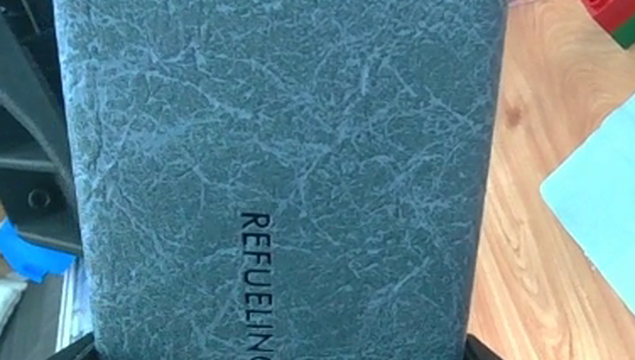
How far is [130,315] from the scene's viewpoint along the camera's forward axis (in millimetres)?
117

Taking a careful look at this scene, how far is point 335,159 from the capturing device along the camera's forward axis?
0.347 feet

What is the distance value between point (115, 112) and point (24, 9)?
0.11 metres

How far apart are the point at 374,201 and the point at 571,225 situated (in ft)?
1.17

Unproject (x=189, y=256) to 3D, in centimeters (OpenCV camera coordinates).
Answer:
(-2.0, 1.2, 11.3)

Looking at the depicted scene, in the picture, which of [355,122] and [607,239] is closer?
[355,122]

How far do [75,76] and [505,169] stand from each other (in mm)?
420

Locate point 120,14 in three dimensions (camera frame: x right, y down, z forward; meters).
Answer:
(-0.027, -0.022, 0.101)

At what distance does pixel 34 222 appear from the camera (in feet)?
0.66

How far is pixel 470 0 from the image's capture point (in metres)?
0.10

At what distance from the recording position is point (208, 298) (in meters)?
0.12

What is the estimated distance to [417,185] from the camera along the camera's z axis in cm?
10.7

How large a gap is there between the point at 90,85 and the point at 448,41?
0.05 meters

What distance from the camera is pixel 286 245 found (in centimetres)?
11.1

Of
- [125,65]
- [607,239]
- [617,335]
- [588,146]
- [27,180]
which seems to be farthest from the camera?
[588,146]

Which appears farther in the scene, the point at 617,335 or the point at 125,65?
the point at 617,335

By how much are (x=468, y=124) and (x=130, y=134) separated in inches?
1.91

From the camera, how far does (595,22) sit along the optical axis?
0.49 m

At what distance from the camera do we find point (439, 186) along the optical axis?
10.7cm

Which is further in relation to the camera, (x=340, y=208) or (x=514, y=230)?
(x=514, y=230)

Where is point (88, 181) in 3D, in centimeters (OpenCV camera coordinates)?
(-3.4, 0.0, 10.9)

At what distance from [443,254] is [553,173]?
14.69 inches

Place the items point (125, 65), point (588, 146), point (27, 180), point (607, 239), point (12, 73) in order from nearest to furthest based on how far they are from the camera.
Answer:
point (125, 65), point (12, 73), point (27, 180), point (607, 239), point (588, 146)
